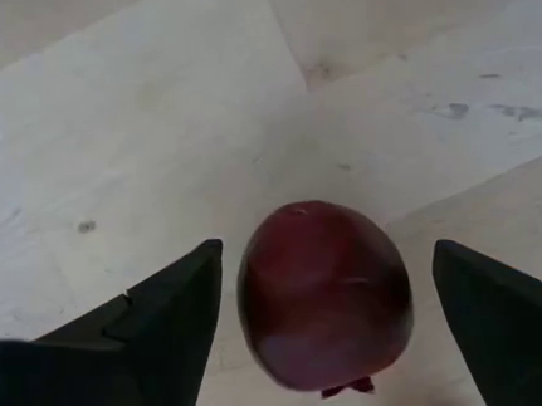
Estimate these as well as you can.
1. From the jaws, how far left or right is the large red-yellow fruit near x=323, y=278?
Left 0.1 inches.
